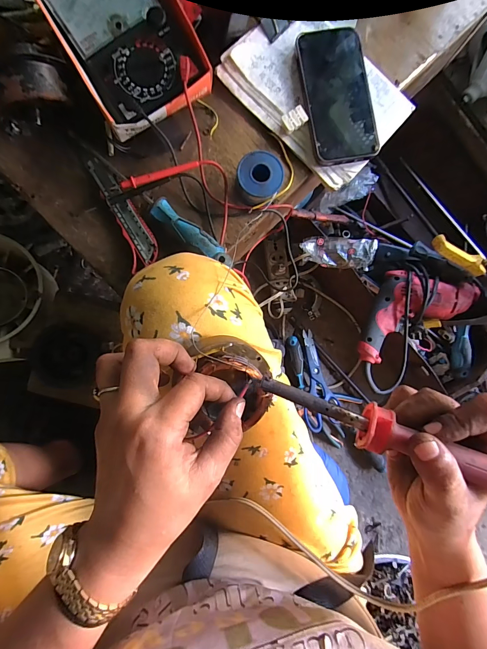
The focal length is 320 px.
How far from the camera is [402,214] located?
636 millimetres

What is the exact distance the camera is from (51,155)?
383mm

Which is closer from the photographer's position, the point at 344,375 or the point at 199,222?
the point at 199,222

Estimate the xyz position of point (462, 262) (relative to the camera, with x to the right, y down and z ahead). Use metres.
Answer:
(0.350, -0.100, 0.510)

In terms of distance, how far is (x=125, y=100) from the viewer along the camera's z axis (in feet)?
1.11

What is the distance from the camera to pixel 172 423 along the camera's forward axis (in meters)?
0.18

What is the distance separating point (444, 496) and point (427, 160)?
2.133ft

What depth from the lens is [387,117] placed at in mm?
406

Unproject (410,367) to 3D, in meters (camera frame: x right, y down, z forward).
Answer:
(0.321, 0.082, 0.612)

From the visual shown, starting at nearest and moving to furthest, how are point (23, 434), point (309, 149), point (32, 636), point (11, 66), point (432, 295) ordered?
point (32, 636) < point (11, 66) < point (309, 149) < point (432, 295) < point (23, 434)

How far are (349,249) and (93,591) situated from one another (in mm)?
557

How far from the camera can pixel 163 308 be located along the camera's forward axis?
262mm

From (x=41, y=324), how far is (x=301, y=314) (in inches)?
19.72

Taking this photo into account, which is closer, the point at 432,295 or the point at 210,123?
the point at 210,123

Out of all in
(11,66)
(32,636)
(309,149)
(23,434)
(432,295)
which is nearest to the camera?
(32,636)

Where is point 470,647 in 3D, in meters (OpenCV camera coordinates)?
(0.171, 0.244, 0.241)

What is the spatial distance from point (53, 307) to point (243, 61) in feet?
1.51

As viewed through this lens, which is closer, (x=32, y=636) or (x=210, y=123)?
(x=32, y=636)

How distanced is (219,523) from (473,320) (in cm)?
57.2

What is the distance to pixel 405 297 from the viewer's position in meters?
0.56

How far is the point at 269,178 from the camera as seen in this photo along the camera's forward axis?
0.37 metres

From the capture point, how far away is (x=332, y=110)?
1.276 ft

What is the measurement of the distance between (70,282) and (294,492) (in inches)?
24.68
